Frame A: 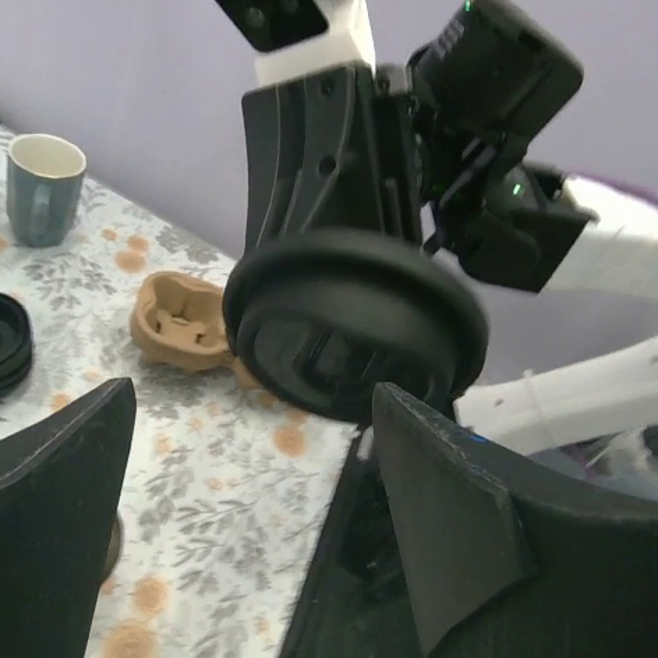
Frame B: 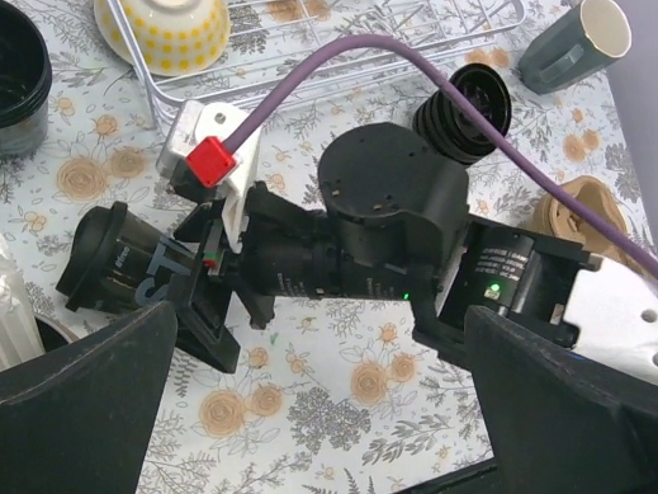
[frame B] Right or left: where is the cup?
right
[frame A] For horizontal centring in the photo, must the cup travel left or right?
right
